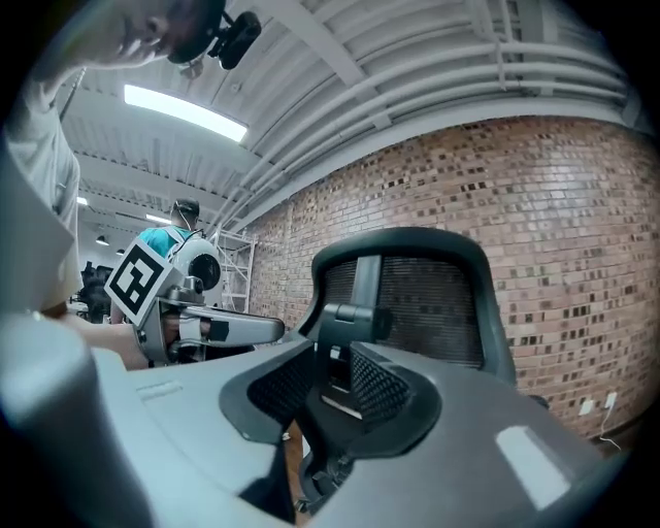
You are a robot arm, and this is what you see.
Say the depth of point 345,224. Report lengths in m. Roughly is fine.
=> 1.28 m.
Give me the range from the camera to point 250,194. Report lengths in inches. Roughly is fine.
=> 83 in.
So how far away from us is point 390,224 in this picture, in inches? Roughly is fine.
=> 41 in.
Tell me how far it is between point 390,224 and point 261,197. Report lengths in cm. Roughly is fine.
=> 238 cm.
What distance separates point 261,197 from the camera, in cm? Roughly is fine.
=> 250 cm.
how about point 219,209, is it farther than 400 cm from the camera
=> No.
